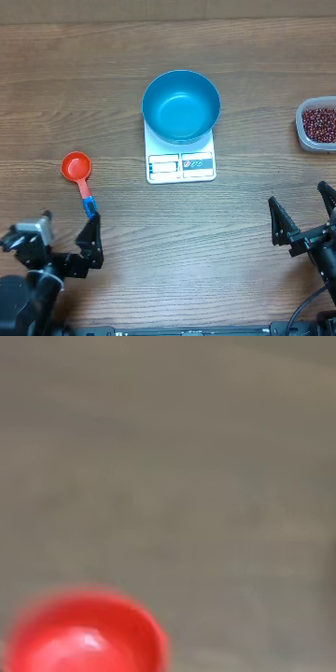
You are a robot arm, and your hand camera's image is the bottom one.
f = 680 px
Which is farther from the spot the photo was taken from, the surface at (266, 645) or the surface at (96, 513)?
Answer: the surface at (96, 513)
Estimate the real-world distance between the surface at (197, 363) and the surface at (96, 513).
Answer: 21.3 centimetres
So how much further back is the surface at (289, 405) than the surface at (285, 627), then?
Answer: 19.2 centimetres
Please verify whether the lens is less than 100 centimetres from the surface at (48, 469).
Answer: yep
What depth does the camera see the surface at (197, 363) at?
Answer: 57.9 centimetres
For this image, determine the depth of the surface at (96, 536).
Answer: 40.1 centimetres
